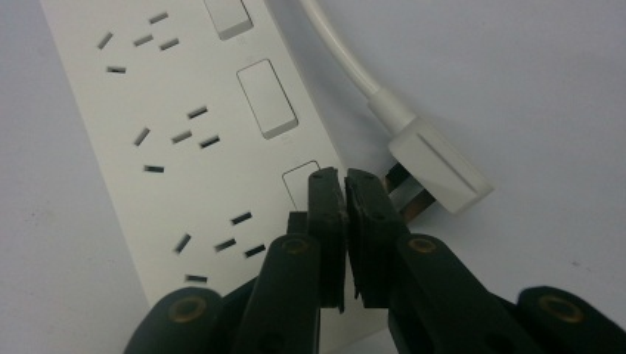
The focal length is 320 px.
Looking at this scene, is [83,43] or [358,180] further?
[83,43]

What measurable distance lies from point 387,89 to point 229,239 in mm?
80

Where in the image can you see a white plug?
(439, 164)

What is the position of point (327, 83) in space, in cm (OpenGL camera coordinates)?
(0.7, 4.2, -14.6)

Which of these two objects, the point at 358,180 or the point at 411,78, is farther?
the point at 411,78

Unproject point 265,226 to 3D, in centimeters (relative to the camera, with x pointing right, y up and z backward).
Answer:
(-1.7, -1.8, -11.5)

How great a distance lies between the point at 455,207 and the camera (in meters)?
0.10

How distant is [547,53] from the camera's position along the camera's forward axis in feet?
0.47

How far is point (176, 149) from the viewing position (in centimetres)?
12.1

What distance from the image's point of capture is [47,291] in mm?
141

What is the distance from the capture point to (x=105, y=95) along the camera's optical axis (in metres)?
0.13

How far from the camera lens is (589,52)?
0.462ft

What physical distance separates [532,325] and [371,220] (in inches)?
1.33

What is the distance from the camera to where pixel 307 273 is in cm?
6.1

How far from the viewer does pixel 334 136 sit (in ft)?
0.47

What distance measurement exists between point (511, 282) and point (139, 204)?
0.492 feet

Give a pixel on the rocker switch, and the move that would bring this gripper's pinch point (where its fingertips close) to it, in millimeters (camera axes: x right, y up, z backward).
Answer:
(300,180), offset (-13, 5, -4)

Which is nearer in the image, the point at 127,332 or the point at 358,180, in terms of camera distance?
the point at 358,180

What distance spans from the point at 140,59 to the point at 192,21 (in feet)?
0.08
